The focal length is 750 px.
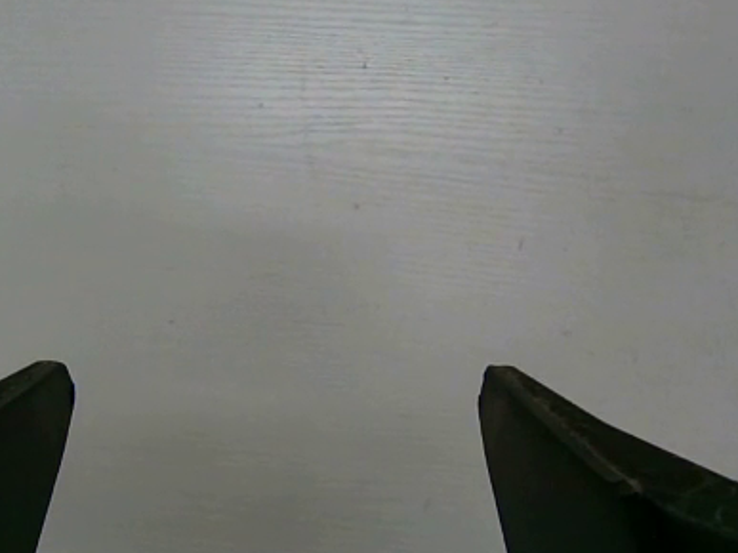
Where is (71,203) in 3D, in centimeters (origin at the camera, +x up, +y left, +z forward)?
(3.9, 15.9, 38.8)

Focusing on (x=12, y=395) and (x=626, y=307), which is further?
(x=626, y=307)

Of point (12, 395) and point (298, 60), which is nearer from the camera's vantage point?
point (12, 395)

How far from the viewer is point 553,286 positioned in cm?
41.3

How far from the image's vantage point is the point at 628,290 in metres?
0.416

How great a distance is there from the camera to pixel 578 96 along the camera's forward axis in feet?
1.334

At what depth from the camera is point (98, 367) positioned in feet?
1.298

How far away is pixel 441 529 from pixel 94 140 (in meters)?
0.284

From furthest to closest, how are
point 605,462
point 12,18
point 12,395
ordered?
point 12,18 > point 12,395 > point 605,462

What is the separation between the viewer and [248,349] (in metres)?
0.402

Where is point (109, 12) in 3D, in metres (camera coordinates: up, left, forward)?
(0.138, 0.136, 0.383)

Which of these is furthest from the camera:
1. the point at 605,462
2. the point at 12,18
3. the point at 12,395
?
the point at 12,18

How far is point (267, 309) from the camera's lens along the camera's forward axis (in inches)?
15.78

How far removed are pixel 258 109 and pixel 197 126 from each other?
0.110 ft

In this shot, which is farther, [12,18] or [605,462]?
[12,18]

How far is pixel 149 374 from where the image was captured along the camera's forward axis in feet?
1.306

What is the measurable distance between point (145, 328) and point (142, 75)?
135mm

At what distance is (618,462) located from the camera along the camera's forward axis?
0.312 ft

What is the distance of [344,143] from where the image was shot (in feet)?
1.307

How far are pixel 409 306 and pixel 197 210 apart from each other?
4.89 inches

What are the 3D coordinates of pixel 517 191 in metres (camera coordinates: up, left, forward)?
(0.045, -0.078, 0.408)

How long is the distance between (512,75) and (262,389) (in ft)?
0.699

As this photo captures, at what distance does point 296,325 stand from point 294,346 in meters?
0.011
